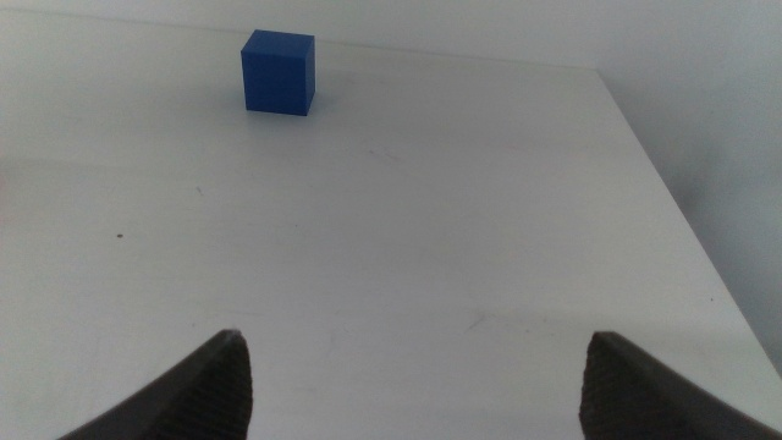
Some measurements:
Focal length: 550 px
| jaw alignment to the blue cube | Left by 100 millimetres / up by 32 millimetres. |
